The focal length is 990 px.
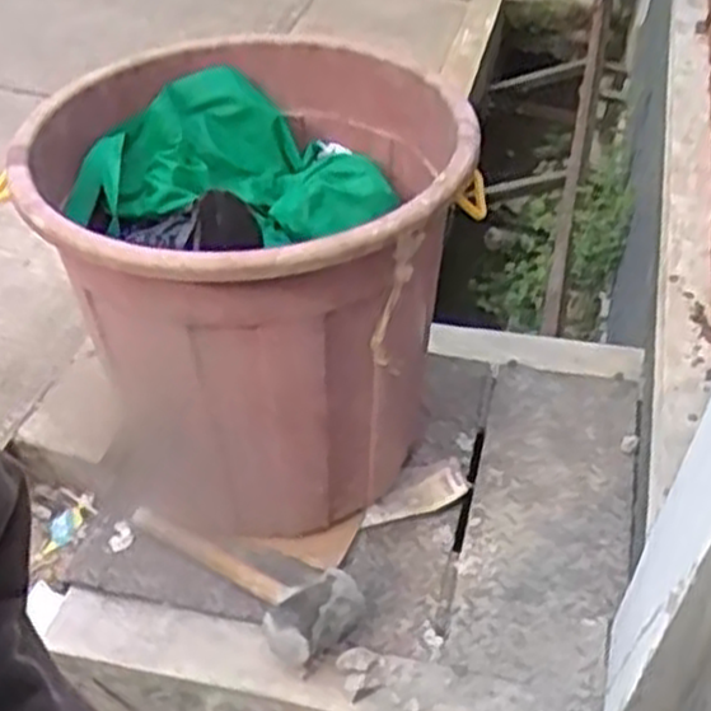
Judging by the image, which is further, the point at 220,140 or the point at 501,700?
the point at 220,140

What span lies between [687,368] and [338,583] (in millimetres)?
462

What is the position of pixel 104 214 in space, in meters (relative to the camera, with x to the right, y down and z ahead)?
(-0.283, -0.160, 1.112)

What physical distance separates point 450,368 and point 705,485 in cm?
51.2

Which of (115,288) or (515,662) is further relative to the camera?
(515,662)

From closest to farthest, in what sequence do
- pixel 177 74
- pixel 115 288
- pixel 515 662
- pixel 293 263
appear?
pixel 293 263 < pixel 115 288 < pixel 515 662 < pixel 177 74

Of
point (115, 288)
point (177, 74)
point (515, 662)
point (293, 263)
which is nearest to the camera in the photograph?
point (293, 263)

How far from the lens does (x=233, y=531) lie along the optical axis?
121.9 centimetres

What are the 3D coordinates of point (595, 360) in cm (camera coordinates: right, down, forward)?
(32.2, 0.7, 133.1)

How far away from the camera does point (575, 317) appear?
2121 millimetres

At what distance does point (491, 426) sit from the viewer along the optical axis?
1.33 m

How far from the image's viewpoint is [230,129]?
3.766 ft

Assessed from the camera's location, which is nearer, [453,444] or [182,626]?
[182,626]

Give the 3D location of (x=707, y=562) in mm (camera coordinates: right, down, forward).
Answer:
(264, 155, 751)

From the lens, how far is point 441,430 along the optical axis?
4.230ft

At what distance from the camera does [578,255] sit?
6.689ft

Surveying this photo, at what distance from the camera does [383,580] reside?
113.1cm

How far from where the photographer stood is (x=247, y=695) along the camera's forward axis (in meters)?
1.06

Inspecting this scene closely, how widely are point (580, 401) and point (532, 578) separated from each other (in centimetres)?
26.6

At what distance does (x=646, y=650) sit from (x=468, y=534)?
1.080 feet

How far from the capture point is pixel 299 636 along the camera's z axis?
1020 mm

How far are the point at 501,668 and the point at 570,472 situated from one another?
263 millimetres

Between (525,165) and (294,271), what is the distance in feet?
6.79
